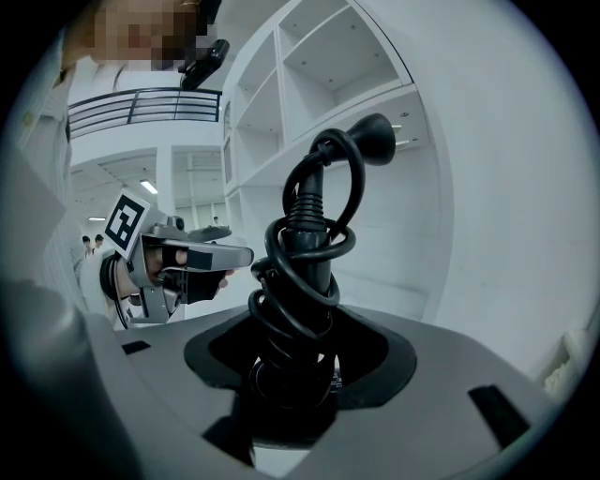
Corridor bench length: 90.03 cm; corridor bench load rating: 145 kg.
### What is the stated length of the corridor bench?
The stated length of the corridor bench is 90.03 cm.

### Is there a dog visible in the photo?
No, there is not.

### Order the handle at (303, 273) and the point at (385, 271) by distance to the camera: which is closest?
handle at (303, 273)

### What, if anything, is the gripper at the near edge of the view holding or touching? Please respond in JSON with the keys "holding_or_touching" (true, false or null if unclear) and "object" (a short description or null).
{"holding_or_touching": true, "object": "black device with a cable wrapped around it"}

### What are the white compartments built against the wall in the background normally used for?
They are normally used for storing or displaying items.

